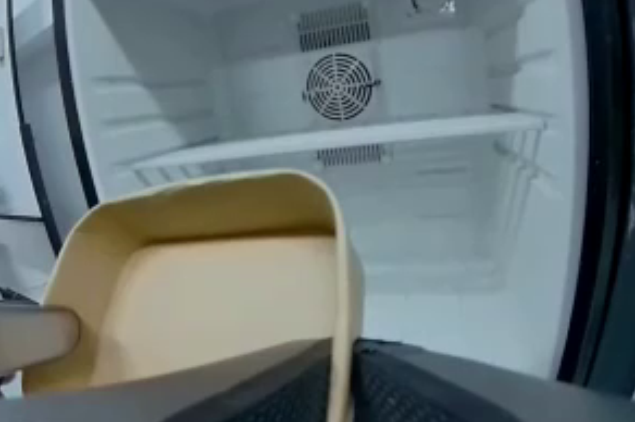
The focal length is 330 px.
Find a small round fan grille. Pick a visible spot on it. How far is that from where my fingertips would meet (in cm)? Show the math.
Where the fingertips would meet: at (325, 333), depth ≈ 10.7 cm
Small round fan grille: at (340, 83), depth ≈ 38.7 cm
Forward = object depth - fingertip depth = 38.7 - 10.7 = 28.0 cm
Right of the fingertips ≈ 0.0 cm
Down from the fingertips ≈ -16.9 cm
Straight-line distance = √(forward² + right² + down²) = √(28.0² + 0.0² + (-16.9)²) = 32.7 cm
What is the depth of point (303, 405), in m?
0.084
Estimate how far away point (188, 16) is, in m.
0.364
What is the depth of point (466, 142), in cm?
37.9
